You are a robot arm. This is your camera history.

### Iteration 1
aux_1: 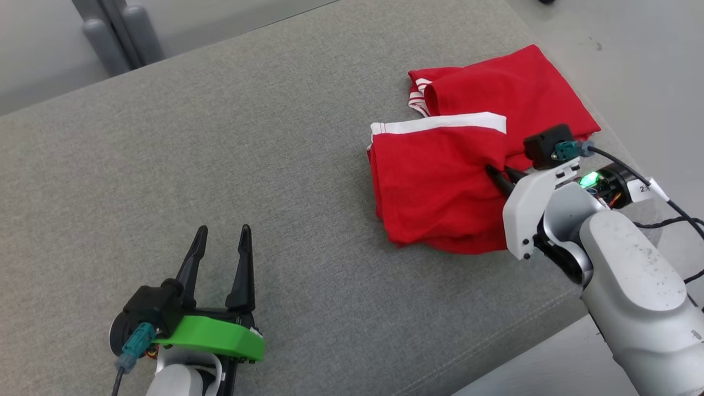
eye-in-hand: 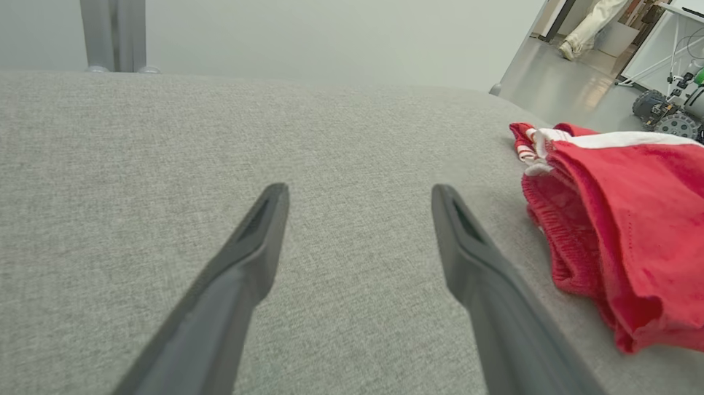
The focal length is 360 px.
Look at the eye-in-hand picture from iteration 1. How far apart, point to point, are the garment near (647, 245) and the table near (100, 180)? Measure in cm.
about 29.9 centimeters
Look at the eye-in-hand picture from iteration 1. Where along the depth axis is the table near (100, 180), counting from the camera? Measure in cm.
about 17.5 centimeters

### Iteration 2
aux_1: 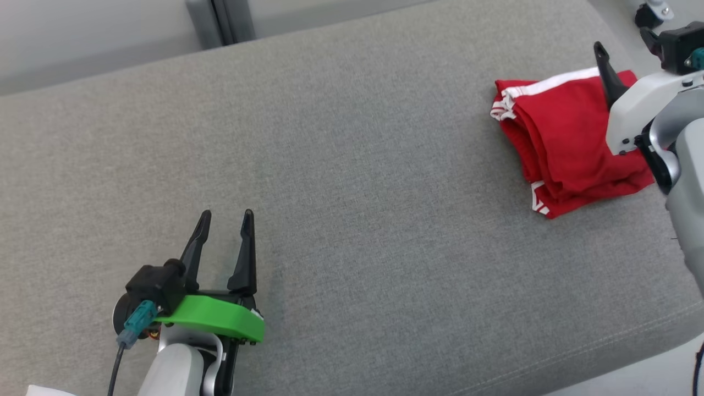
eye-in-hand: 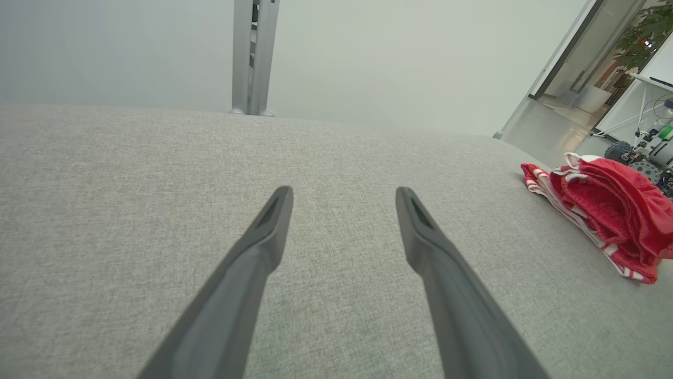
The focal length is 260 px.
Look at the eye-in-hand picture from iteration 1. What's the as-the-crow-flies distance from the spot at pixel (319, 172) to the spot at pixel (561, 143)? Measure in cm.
about 16.5 centimeters
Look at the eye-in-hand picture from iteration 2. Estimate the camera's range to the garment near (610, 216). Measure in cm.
about 27.1 centimeters
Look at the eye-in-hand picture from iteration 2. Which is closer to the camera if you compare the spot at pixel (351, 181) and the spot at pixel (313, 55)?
the spot at pixel (351, 181)
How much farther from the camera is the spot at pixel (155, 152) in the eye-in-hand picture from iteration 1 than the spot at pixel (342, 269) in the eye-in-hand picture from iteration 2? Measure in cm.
3.2 centimeters
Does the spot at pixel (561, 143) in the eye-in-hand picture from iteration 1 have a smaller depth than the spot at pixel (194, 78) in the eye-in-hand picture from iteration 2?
yes
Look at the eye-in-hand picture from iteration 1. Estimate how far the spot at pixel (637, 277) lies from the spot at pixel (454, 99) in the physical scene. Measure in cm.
about 31.8 centimeters
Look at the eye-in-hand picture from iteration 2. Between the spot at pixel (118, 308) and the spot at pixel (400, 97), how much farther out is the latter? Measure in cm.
about 62.2 centimeters
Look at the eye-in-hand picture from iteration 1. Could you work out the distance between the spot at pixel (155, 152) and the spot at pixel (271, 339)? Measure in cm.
about 13.1 centimeters
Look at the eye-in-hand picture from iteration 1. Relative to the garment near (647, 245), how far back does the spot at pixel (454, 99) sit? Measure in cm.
about 25.5 centimeters
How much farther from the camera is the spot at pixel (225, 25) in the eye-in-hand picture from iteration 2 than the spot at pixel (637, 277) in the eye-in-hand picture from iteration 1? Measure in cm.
29.3 centimeters
